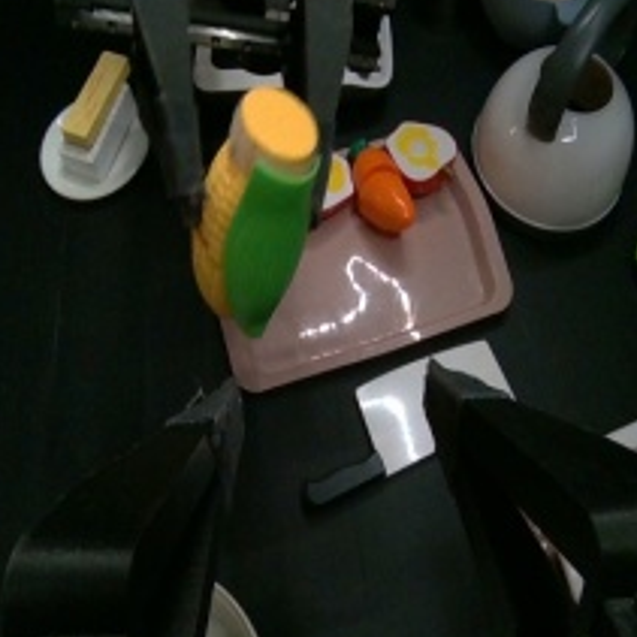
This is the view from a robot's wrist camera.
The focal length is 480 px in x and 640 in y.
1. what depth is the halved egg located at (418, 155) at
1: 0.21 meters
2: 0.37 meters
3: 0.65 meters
2
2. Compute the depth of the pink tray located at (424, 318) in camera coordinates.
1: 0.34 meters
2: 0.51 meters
1
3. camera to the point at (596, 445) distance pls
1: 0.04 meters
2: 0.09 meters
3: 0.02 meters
2
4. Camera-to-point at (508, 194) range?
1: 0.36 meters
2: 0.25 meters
1
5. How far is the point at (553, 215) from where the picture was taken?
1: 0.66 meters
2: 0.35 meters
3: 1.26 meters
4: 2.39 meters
2
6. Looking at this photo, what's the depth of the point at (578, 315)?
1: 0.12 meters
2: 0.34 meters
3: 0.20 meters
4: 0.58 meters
2
